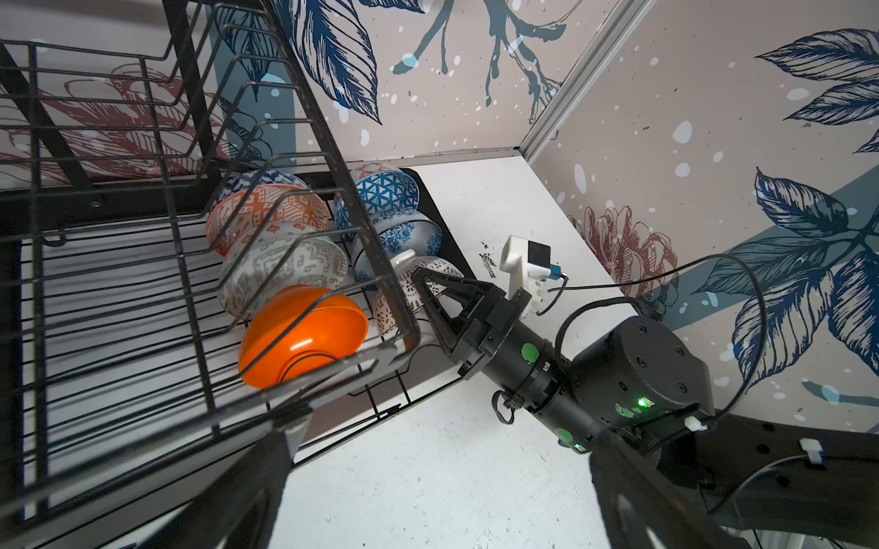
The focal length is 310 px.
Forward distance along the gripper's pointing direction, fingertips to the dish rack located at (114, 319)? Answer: Approximately 18.4 centimetres.
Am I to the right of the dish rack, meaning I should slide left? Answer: Yep.
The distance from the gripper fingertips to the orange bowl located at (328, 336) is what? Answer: Approximately 24.5 centimetres.
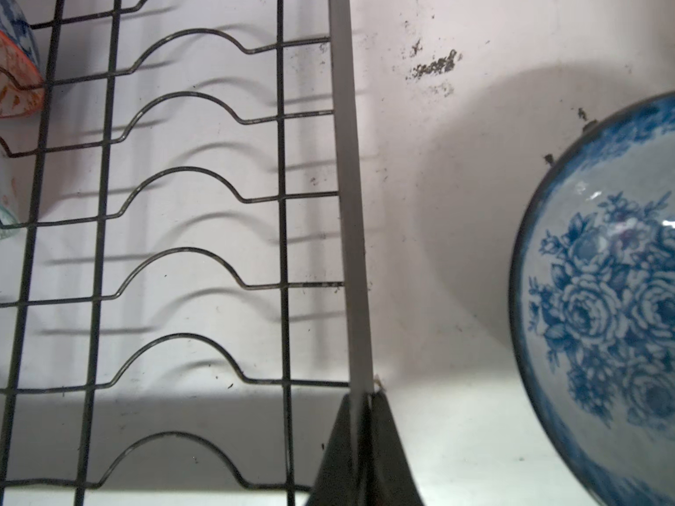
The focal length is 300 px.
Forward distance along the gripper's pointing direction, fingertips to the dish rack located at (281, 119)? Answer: Approximately 10.4 centimetres.
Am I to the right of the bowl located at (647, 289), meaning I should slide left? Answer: Nope.
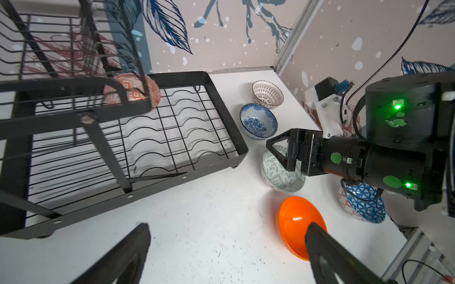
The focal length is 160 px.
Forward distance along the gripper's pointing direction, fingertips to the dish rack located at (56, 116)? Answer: Approximately 5.4 centimetres.
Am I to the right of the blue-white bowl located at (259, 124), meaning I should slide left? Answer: Nope.
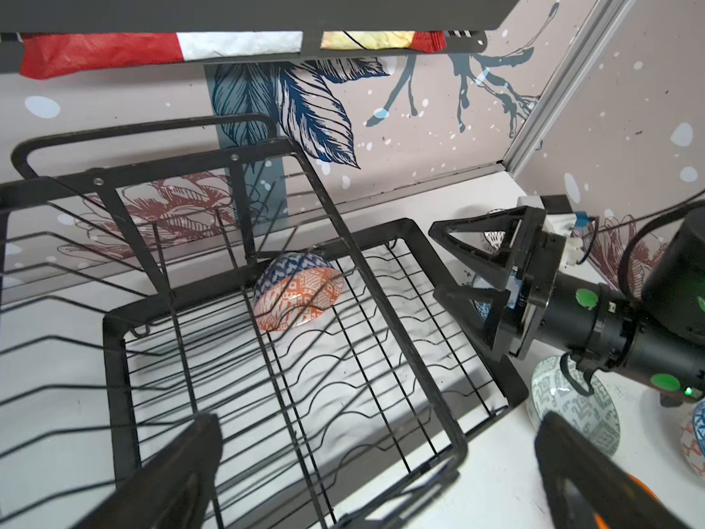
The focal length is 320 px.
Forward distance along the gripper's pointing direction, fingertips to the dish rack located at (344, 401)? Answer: Approximately 21.8 centimetres.
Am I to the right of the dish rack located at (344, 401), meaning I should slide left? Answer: Yep.
